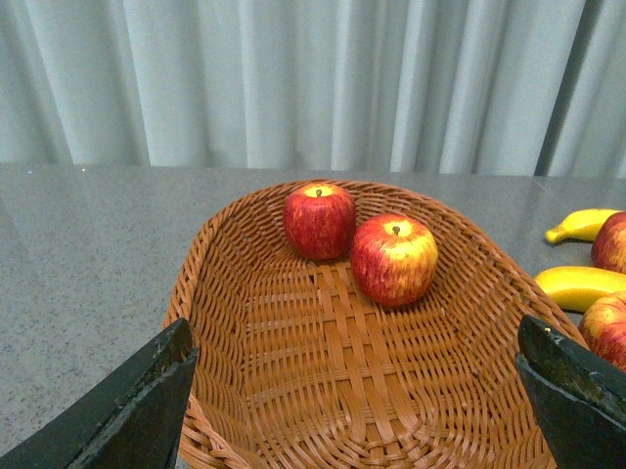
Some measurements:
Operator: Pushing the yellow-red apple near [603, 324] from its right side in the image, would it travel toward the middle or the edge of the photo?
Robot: The middle.
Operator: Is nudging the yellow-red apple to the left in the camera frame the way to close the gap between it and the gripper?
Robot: Yes.
